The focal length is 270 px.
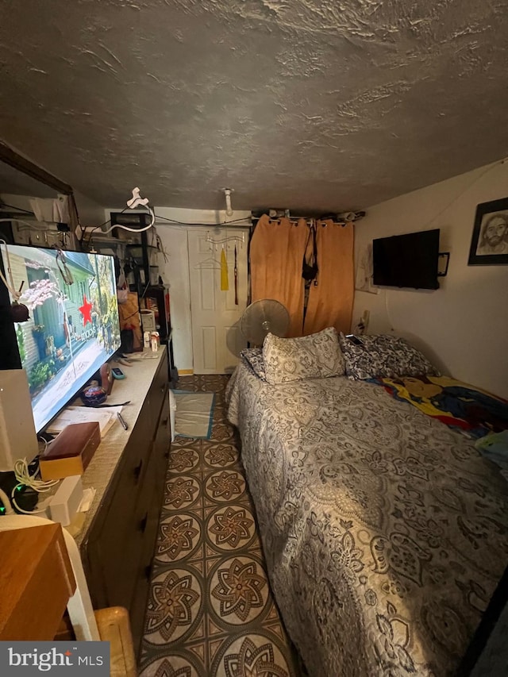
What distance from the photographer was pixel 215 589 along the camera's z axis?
127cm

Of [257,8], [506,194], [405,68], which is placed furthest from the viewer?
[506,194]

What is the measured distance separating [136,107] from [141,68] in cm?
25

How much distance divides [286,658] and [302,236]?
3292mm

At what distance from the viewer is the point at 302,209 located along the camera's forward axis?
3.07 metres

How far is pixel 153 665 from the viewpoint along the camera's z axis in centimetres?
103

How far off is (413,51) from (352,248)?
2.61 metres

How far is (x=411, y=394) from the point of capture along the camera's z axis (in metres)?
1.78

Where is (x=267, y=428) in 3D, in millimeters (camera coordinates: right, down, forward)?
(78, 504, 1538)

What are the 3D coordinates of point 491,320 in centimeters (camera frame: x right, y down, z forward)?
(158, -12, 182)

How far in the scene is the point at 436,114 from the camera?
1163mm

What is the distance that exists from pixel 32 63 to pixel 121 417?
1.21 metres

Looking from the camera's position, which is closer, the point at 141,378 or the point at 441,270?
the point at 141,378

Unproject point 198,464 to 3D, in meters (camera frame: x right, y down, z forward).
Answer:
(-0.41, 0.94, 2.03)

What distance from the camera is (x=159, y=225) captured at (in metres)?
3.18

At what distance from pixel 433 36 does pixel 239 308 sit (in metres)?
2.92

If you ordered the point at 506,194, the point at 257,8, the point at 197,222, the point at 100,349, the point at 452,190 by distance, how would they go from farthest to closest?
the point at 197,222 → the point at 452,190 → the point at 506,194 → the point at 100,349 → the point at 257,8

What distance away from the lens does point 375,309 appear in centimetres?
301

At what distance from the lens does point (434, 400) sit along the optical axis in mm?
1721

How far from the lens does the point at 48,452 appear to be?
0.76m

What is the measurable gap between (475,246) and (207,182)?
6.50ft

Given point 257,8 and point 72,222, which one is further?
point 72,222

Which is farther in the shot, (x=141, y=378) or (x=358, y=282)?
(x=358, y=282)
